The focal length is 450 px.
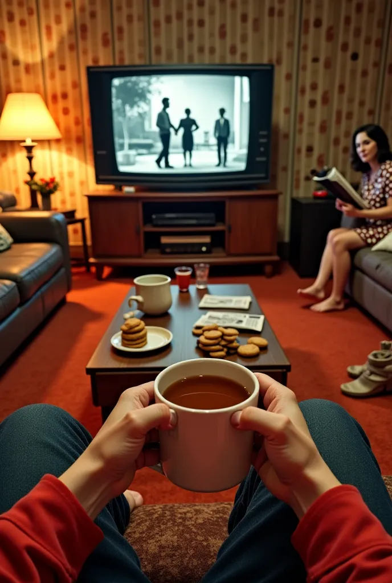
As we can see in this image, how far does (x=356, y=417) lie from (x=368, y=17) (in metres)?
3.30

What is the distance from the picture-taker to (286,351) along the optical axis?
230 centimetres

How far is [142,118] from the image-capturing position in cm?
351

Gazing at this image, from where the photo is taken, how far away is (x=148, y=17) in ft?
11.7

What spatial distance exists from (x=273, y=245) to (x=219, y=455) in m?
3.21

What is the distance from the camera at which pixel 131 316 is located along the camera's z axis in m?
1.68

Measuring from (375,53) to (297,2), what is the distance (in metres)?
0.74

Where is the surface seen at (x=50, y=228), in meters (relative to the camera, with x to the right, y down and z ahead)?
(-0.92, -0.40, 2.87)

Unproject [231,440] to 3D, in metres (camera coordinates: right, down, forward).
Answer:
(0.04, 0.17, 0.52)

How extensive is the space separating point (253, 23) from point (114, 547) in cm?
392

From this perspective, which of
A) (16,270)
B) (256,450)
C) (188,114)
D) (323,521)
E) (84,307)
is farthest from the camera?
(188,114)

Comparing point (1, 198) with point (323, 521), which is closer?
point (323, 521)

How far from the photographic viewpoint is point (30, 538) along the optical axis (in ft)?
1.43

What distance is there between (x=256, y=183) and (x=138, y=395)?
10.7 ft

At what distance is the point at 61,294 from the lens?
9.51 feet

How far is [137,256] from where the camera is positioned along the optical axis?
3.62m

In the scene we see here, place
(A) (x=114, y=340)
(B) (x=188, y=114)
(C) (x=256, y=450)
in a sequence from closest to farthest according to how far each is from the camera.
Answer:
(C) (x=256, y=450)
(A) (x=114, y=340)
(B) (x=188, y=114)

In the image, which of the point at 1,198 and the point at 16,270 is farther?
the point at 1,198

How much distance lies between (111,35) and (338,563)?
398 centimetres

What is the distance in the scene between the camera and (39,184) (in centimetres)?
341

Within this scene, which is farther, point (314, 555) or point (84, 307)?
point (84, 307)

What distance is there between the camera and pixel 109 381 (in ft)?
4.76

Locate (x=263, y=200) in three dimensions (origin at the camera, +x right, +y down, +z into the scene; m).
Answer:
(0.52, -0.71, 3.52)
